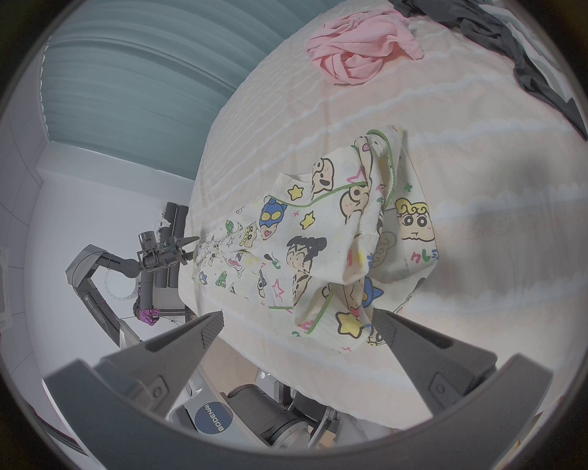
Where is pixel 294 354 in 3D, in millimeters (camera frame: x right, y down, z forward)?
(1, 164, 187)

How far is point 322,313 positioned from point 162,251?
1.740 feet

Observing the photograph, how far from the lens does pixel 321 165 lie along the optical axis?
0.153 meters

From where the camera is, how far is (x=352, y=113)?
18.4 centimetres

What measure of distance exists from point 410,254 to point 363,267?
0.057m

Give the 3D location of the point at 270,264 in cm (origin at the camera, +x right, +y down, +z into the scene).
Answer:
(-3.0, 3.9, 20.8)

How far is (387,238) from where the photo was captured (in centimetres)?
13.8

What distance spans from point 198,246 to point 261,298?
14.30 inches

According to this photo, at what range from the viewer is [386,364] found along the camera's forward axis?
0.112 meters

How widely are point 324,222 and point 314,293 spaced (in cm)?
6.8

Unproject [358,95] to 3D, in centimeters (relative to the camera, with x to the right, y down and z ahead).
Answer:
(9.9, -21.1, 17.9)

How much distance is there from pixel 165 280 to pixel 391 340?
250.8 centimetres

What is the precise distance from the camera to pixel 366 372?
0.400 feet

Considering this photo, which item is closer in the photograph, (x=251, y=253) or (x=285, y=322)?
(x=285, y=322)

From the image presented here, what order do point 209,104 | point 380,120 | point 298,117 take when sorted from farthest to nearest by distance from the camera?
point 209,104 → point 298,117 → point 380,120

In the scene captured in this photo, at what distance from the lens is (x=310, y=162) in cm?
22.5

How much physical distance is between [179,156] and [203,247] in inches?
80.87

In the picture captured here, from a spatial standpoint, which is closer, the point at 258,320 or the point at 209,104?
the point at 258,320

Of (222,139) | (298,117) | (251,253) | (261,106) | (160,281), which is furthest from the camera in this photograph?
(160,281)

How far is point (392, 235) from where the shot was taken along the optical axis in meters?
0.135

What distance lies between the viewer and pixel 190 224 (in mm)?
756

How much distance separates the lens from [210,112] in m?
1.200
